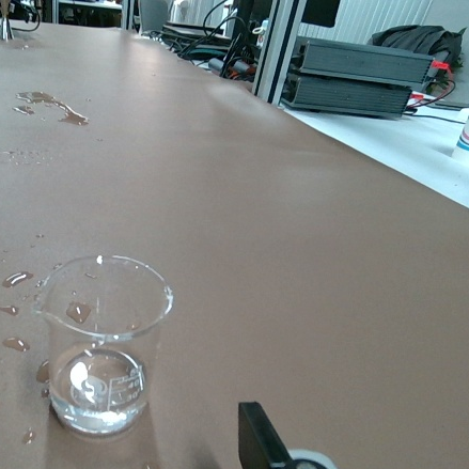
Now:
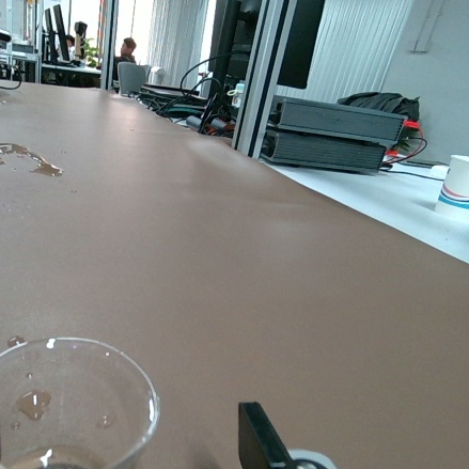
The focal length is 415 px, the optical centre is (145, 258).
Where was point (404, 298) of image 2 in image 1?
[397, 238]
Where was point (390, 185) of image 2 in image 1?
[411, 130]
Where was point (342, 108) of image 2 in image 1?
[368, 49]
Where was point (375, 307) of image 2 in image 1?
[368, 245]
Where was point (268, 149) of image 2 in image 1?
[289, 93]
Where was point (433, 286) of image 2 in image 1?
[427, 228]
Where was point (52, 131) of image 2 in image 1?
[76, 79]
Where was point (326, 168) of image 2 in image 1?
[347, 113]
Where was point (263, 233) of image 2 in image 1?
[274, 179]
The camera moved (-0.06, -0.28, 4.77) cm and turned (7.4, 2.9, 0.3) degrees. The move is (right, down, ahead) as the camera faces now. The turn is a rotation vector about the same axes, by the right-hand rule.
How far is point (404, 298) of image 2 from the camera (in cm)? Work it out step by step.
In image 1: (397, 238)
Lens distortion: small
With the camera's turn undone = (397, 238) rotated by (-7.4, -2.9, -0.3) degrees = (370, 290)
Parallax in x = 370 - 404 = -34 px
Pixels from centre = 370 - 145 = 225 px
Depth = (focal length * move right - pixels from centre * move ahead) / parallax = (415 * (-0.06) - 225 * 4.77) / (-34) = (-24.9 - 1073.25) / (-34) = -1098.15 / (-34) = 32.3 cm
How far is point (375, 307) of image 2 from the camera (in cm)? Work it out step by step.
In image 1: (368, 245)
Lens distortion: small
With the camera's turn undone = (368, 245) rotated by (-7.4, -2.9, -0.3) degrees = (343, 297)
Parallax in x = 343 - 375 = -32 px
Pixels from centre = 343 - 145 = 198 px
Depth = (focal length * move right - pixels from centre * move ahead) / parallax = (415 * (-0.06) - 198 * 4.77) / (-32) = (-24.9 - 944.46) / (-32) = -969.36 / (-32) = 30.3 cm
